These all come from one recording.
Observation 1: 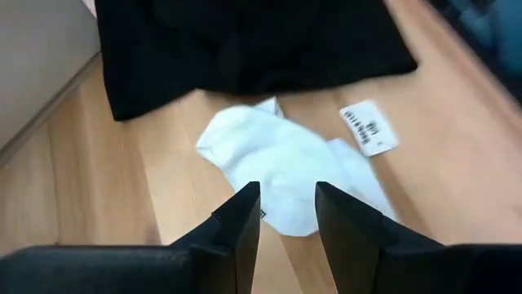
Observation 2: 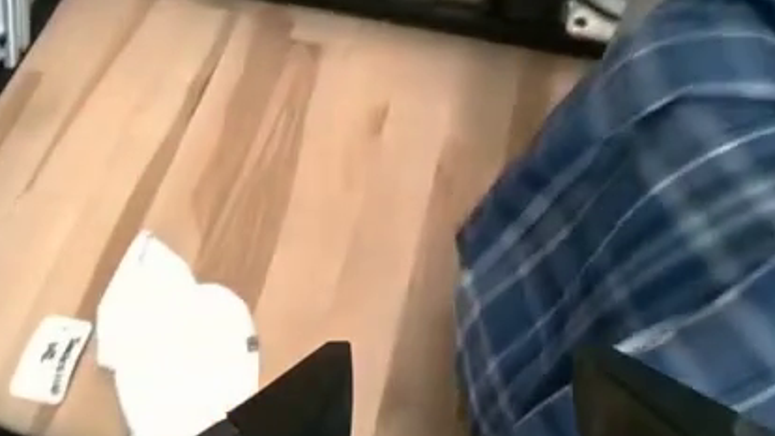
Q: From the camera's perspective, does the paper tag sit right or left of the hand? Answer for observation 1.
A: Right.
